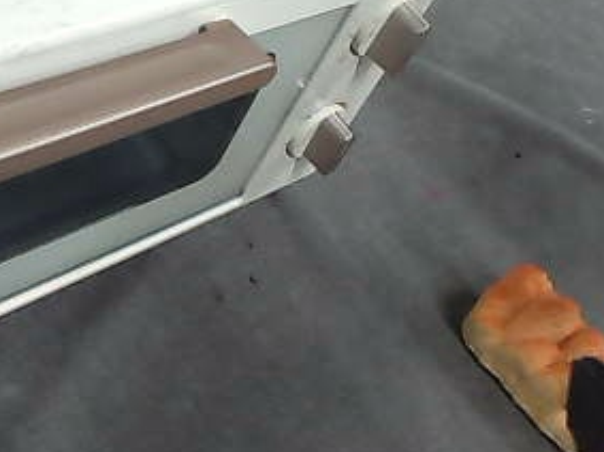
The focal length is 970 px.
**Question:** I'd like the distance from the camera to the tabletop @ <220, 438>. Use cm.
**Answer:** 45.9 cm.

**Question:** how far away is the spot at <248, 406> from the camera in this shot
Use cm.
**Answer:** 47.5 cm.

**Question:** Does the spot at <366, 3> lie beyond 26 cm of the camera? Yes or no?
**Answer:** Yes.

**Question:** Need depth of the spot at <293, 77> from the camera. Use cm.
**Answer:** 42.5 cm.

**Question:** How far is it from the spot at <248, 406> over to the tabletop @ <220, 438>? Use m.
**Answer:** 0.024 m.

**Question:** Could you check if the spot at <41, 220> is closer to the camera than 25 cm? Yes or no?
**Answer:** No.

